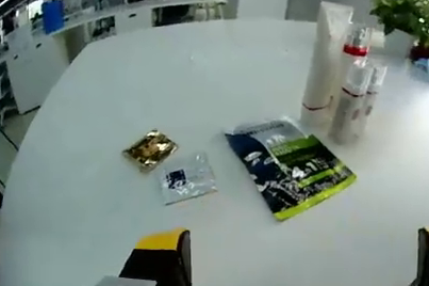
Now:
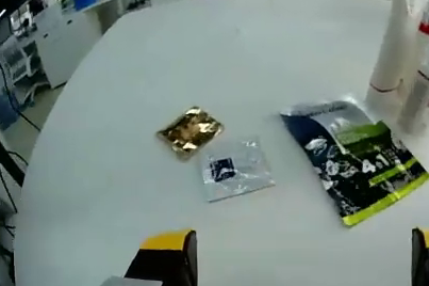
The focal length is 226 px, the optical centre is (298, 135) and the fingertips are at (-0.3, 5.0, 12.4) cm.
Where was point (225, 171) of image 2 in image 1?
[178, 181]
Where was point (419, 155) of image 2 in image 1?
[348, 160]
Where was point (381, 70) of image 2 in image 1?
[311, 91]
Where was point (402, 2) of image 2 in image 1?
[325, 28]
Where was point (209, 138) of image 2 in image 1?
[166, 155]
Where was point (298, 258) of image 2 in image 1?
[238, 248]
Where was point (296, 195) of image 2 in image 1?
[235, 198]
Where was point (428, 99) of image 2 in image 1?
[353, 112]
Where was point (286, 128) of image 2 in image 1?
[229, 144]
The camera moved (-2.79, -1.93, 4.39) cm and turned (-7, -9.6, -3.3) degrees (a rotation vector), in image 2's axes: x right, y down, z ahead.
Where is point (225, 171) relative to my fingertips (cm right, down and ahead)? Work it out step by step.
In image 1: (178, 181)
Lens distortion: too large to triangulate
Depth by eye ≈ 20.3 cm
Right of the camera ≈ -6.9 cm
Down from the camera ≈ 3.4 cm
Offset = (right, down, depth) - fingertips = (-6.9, 3.4, 20.3) - (-0.3, 5.0, 12.4) = (-6.6, -1.6, 7.9) cm
Between the fingers? no
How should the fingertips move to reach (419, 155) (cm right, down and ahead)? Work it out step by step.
In image 1: (348, 160)
Lens distortion: too large to triangulate
Depth by eye ≈ 24.4 cm
Right of the camera ≈ 14.7 cm
Down from the camera ≈ 2.3 cm
Offset = (right, down, depth) - fingertips = (14.7, 2.3, 24.4) - (-0.3, 5.0, 12.4) = (15.0, -2.7, 12.0) cm
Between the fingers? no
